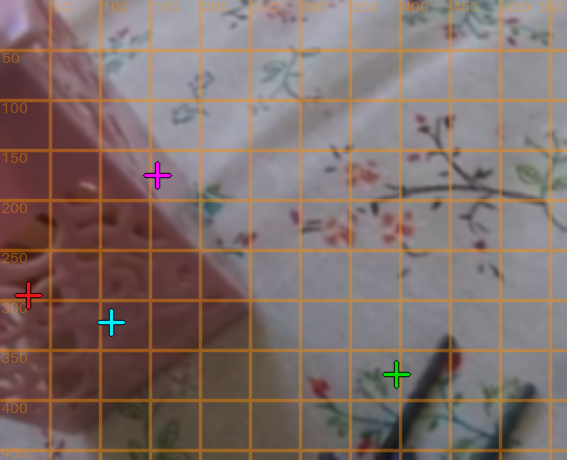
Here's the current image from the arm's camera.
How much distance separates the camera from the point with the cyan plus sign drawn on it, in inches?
It's about 4.6 in away.
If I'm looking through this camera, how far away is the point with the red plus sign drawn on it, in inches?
I'd estimate 3.7 in.
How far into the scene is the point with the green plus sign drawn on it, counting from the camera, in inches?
Its depth is about 4.9 in.
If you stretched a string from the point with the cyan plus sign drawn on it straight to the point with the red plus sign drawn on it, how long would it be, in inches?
Roughly 1.0 in.
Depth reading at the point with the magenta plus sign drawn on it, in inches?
Roughly 4.8 in.
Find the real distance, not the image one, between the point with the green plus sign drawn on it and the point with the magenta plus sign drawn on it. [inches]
~3.0 in
